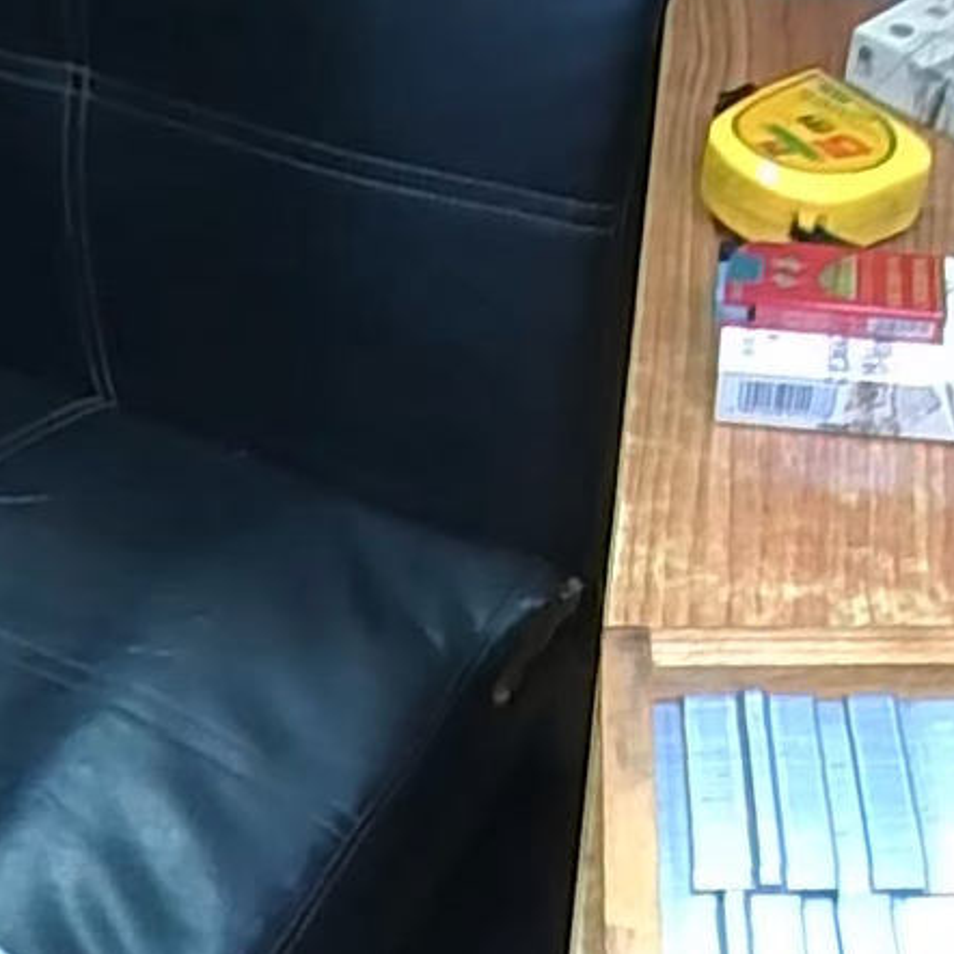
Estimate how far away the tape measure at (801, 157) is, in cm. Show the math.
Opposite edges: (699, 159), (933, 159)
Real size: about 7.9 cm
Size in the image = 933 - 699 = 234 px
Focal length: about 1310 px
Depth = focal length * real size / size in the image = 1310 * 7.9 / 234 = 44.2 cm
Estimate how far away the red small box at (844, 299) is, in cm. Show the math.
Opposite edges: (717, 281), (944, 299)
Real size: about 6.8 cm
Size in the image = sqrt((944 - 717)^2 + (299 - 281)^2) = 228 px
Depth = focal length * real size / size in the image = 1310 * 6.8 / 228 = 39.1 cm
